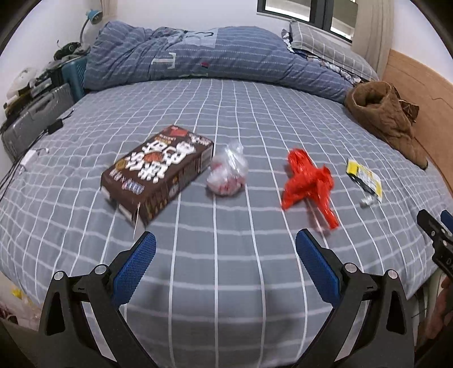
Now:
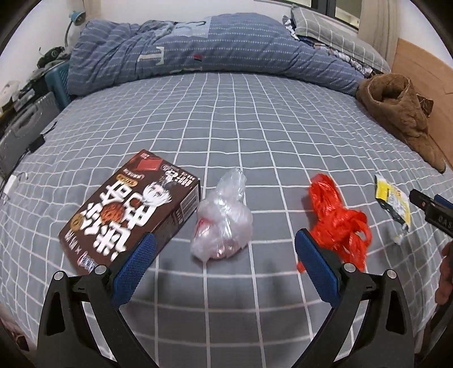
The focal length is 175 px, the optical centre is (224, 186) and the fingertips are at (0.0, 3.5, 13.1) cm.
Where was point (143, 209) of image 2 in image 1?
[176, 154]
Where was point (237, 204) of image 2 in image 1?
[239, 155]
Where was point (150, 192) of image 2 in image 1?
[181, 146]
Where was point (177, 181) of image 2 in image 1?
[199, 142]
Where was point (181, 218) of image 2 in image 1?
[199, 167]
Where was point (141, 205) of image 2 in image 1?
[175, 153]
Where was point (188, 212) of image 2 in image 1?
[203, 165]
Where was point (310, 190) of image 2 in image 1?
[288, 157]
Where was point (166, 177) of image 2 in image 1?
[191, 139]
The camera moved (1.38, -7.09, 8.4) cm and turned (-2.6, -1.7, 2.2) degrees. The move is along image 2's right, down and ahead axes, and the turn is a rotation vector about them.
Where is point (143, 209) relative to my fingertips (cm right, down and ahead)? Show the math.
Match in image 1: (176, 154)
Lens distortion: small
Without the rotation = (176, 154) rotated by (2.6, 1.7, -2.2) degrees = (180, 148)
Disparity in y = 148 - 209 = -61 px
Pixels from centre = 148 - 186 = -38 px
Depth = (focal length * move down - pixels from centre * move ahead) / disparity = (175 * (-7.09) - (-38) * 8.4) / (-61) = (-1240.75 - (-319.2)) / (-61) = -921.55 / (-61) = 15.1 cm
Right of the camera: about -7.7 cm
Down from the camera: about 2.2 cm
From the fingertips = (right, down, depth) - fingertips = (-7.7, 2.2, 15.1) - (0.0, 3.5, 13.1) = (-7.7, -1.3, 2.0) cm
Between the fingers? no
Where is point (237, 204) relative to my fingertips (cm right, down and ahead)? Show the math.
Match in image 1: (239, 155)
Lens distortion: small
Without the rotation = (239, 155) rotated by (2.6, 1.7, -2.2) degrees = (243, 146)
Disparity in y = 146 - 204 = -58 px
Pixels from centre = 146 - 186 = -40 px
Depth = (focal length * move down - pixels from centre * move ahead) / disparity = (175 * (-7.09) - (-40) * 8.4) / (-58) = (-1240.75 - (-336)) / (-58) = -904.75 / (-58) = 15.6 cm
Right of the camera = (x - centre x) * depth / focal length = (237 - 224) * 15.6 / 175 = 1.2 cm
Down from the camera = (y - centre y) * depth / focal length = (204 - 186) * 15.6 / 175 = 1.6 cm
From the fingertips = (right, down, depth) - fingertips = (1.2, 1.6, 15.6) - (0.0, 3.5, 13.1) = (1.2, -1.9, 2.5) cm
Between the fingers? no
